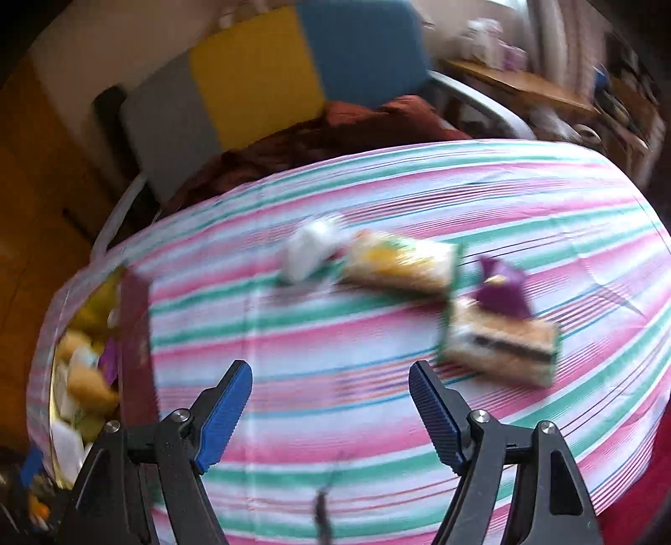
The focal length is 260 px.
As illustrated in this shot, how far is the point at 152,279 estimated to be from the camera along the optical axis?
0.31 metres

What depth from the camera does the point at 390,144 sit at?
1.233ft

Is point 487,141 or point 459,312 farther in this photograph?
point 487,141

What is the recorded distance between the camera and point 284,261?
0.23 m

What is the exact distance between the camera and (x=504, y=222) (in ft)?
0.74

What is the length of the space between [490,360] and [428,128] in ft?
1.18

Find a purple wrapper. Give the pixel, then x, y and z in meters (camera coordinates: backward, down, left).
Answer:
(501, 289), at (-0.162, -0.002, -0.129)

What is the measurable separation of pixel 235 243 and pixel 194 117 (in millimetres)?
720

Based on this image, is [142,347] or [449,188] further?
[449,188]

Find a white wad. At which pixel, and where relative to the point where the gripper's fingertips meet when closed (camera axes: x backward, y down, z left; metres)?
[310,247], offset (-0.098, -0.076, 0.018)

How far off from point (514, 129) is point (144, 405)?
749 millimetres

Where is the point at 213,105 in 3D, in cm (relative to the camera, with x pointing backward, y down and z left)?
(-61.4, -61.5, 38.2)

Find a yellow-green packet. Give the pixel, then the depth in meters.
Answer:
(403,264), 0.208 meters

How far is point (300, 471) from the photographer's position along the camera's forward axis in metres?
0.15

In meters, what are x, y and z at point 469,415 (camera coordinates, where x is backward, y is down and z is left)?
(-0.069, 0.040, -0.046)

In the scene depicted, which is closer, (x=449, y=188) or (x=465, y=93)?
(x=449, y=188)

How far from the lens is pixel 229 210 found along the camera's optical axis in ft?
1.11

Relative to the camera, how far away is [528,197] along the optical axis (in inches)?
9.30

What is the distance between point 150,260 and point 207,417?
37.7 cm

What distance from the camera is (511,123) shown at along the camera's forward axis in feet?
1.18

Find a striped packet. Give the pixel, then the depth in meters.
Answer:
[499,348], 0.152 meters
